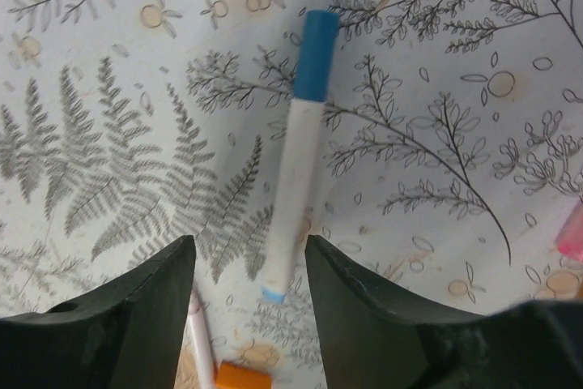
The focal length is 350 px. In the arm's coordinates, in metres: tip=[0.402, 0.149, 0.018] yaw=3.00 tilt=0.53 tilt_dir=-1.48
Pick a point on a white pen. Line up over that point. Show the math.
White pen: pixel (321, 28)
Spot straight below the gripper: (254, 226)
Error right in the image: about 0.026 m
Error up in the image: about 0.082 m
Image right, in the arm's axes = (cos(yaw), sin(yaw)) = (cos(3.00), sin(3.00)) = (-0.990, 0.141)
Image up, in the arm's axes = (-sin(yaw), cos(yaw)) = (-0.141, -0.990)
Move = error right * image right + error up * image up = 0.026 * (-0.990, 0.141) + 0.082 * (-0.141, -0.990) = (-0.037, -0.078) m
New position = tip + move = (0.402, 0.149) + (-0.037, -0.078) = (0.365, 0.071) m
Distance to move = sqrt((-0.037)^2 + (-0.078)^2) = 0.086 m
Lined up before moving (within 0.02 m)? 0.086 >= 0.02, so no
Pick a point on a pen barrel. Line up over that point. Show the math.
Pen barrel: pixel (300, 154)
Spot straight below the gripper: (254, 226)
Error right in the image: about 0.020 m
Error up in the image: about 0.036 m
Image right, in the arm's axes = (cos(yaw), sin(yaw)) = (cos(3.00), sin(3.00)) = (-0.990, 0.141)
Image up, in the arm's axes = (-sin(yaw), cos(yaw)) = (-0.141, -0.990)
Move = error right * image right + error up * image up = 0.020 * (-0.990, 0.141) + 0.036 * (-0.141, -0.990) = (-0.025, -0.033) m
New position = tip + move = (0.402, 0.149) + (-0.025, -0.033) = (0.377, 0.116) m
Distance to move = sqrt((-0.025)^2 + (-0.033)^2) = 0.041 m
Lined up before moving (within 0.02 m)? 0.041 >= 0.02, so no
